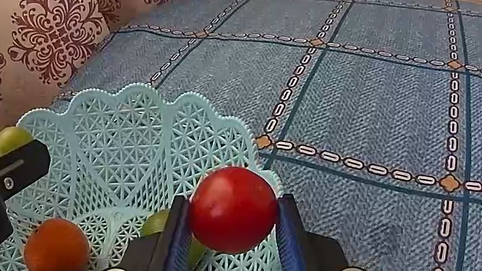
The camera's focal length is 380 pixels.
14 millimeters of clearance, enough for the small red tomato @ column 231, row 208? True or false?

False.

Find which of the orange fruit @ column 58, row 252 and the small red tomato @ column 231, row 208 lies farther from the camera.

The orange fruit.

